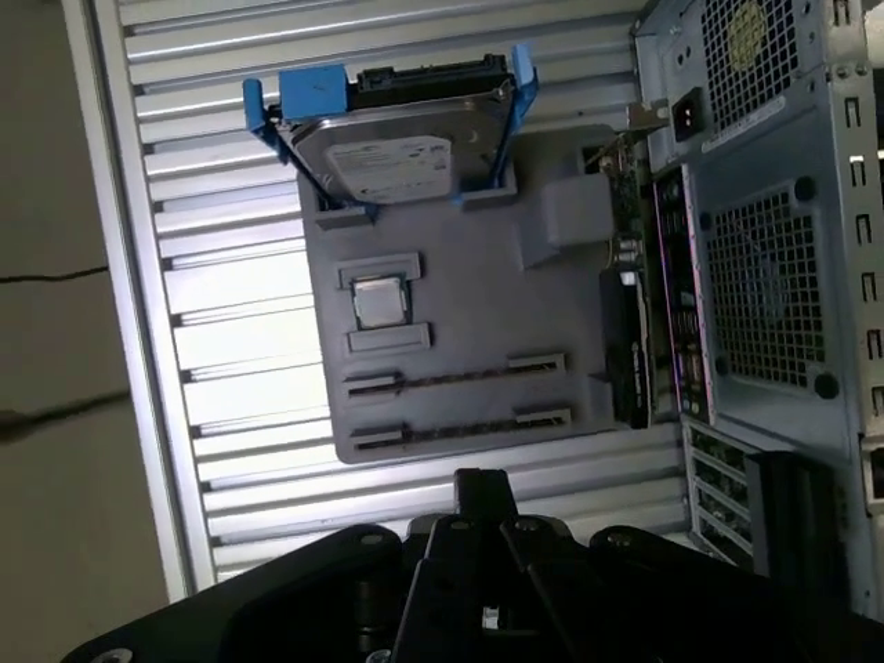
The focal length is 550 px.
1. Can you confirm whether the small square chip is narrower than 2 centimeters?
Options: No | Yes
No
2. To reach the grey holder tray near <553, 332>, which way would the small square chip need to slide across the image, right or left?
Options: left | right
right
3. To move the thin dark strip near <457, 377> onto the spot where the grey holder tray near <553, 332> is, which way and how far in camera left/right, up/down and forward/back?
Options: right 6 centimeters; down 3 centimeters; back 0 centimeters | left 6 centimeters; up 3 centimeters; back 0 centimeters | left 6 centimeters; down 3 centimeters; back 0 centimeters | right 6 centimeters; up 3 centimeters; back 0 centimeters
right 6 centimeters; up 3 centimeters; back 0 centimeters
